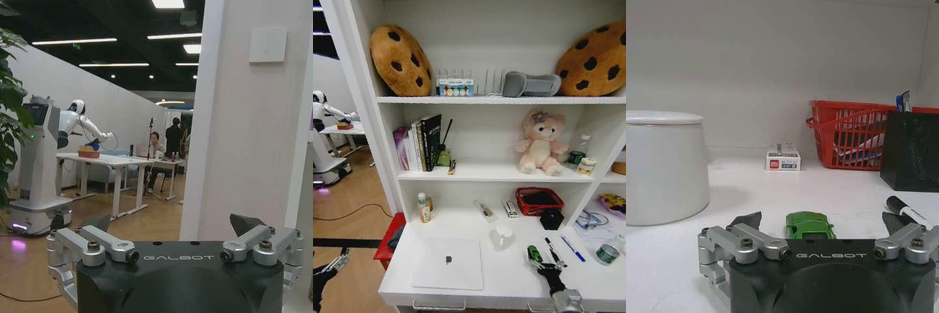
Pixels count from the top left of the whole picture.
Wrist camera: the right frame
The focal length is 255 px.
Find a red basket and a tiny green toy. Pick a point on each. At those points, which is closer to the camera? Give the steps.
Red basket: at (859, 140), depth ≈ 43.4 cm
Tiny green toy: at (810, 225), depth ≈ 20.3 cm
Comparison: 20.3 < 43.4
Closer: tiny green toy
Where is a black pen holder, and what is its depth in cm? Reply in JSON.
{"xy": [917, 152], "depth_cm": 34.7}
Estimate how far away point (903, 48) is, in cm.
55.9
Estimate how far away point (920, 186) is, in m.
0.357
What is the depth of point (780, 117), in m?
0.576
